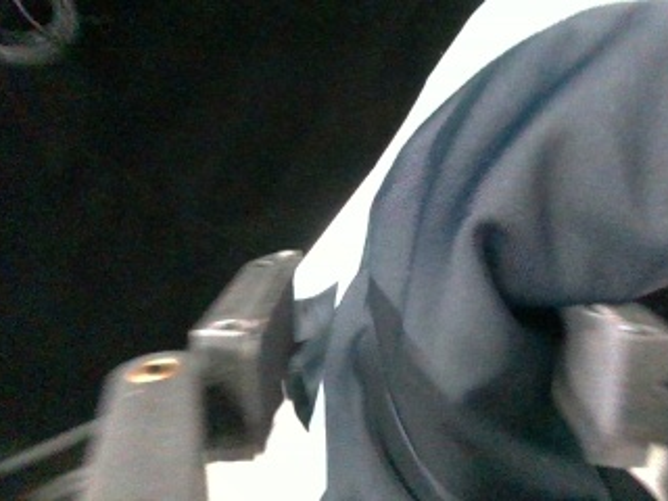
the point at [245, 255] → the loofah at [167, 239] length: can't see any loofah
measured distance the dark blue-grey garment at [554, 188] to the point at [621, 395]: 3.8 cm
